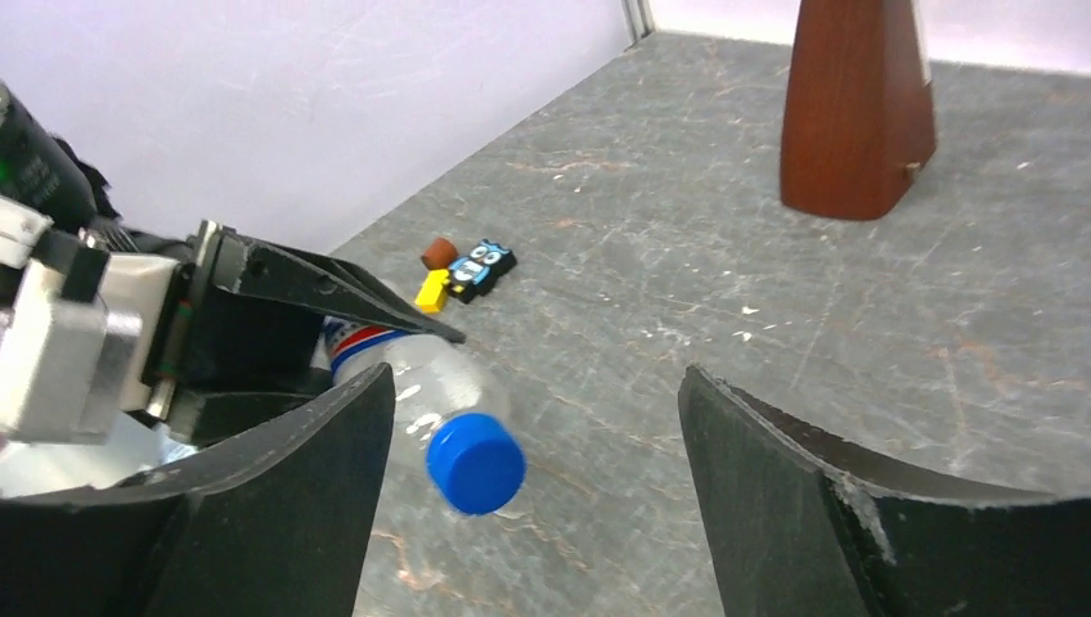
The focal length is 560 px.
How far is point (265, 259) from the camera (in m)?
0.22
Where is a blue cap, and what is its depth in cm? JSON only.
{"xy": [475, 453], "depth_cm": 17.7}
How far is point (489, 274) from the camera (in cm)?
54.3
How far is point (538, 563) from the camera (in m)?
0.34
